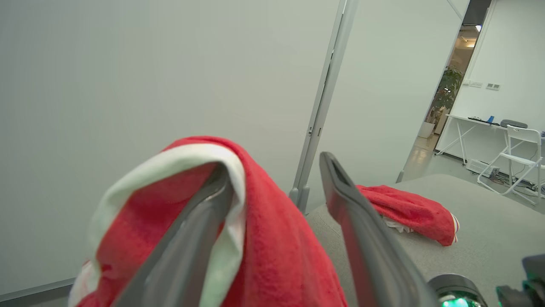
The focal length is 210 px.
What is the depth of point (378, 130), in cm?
104.7
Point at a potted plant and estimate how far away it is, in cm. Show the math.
Position in the image: (445, 96)
Endpoints: (428, 137), (456, 69)
Size in the image = √((456 - 428)² + (137 - 69)²) = 74 px
Real size ≈ 128.7 cm
Depth = focal length × real size / size in the image = 210 × 128.7 / 74 = 365.2 cm
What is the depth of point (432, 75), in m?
1.172
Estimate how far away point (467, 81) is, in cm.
327.0
